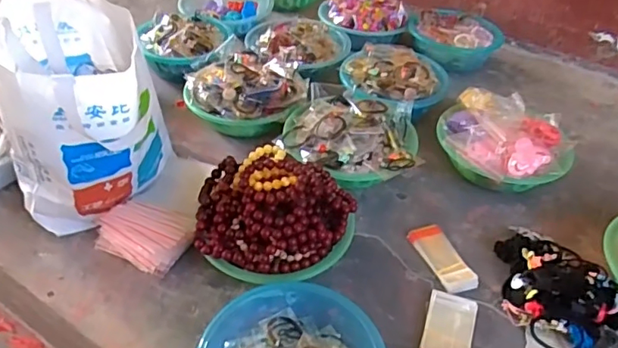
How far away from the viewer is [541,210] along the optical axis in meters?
0.967

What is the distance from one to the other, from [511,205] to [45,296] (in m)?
0.775

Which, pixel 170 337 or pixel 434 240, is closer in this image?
pixel 170 337

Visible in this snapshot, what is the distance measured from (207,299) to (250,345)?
12.2 cm

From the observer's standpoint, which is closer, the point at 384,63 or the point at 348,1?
the point at 384,63

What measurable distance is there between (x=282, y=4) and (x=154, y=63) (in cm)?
47.8

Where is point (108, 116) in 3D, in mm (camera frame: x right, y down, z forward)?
(-268, -77, 709)

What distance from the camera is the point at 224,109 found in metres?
0.992

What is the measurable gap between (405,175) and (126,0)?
103.9cm

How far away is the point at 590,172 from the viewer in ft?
3.385

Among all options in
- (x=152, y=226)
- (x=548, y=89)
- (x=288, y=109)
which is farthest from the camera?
(x=548, y=89)

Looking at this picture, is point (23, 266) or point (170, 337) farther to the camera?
point (23, 266)

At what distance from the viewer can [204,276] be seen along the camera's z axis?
31.79 inches

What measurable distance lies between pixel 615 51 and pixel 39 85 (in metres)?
1.264

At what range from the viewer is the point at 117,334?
0.729m

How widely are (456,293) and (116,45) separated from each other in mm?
663

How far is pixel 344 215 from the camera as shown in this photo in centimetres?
79.9

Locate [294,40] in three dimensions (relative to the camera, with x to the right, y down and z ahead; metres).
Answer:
(-0.032, -0.304, 1.202)

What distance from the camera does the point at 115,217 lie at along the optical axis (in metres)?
0.812

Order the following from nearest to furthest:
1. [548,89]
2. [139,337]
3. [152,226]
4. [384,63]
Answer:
[139,337] < [152,226] < [384,63] < [548,89]

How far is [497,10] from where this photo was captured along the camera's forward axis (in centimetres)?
137.7

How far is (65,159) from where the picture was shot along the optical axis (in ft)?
2.407

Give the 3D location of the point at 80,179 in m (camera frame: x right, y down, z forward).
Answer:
(-0.334, 0.008, 0.774)
